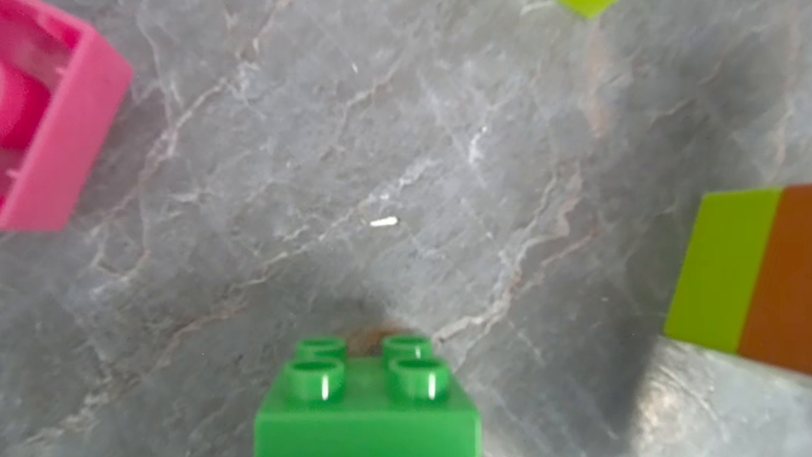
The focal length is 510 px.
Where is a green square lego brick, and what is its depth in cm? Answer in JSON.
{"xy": [719, 271], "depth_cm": 10.4}
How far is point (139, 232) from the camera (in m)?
0.10
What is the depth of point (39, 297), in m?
0.10
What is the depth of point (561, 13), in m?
0.11
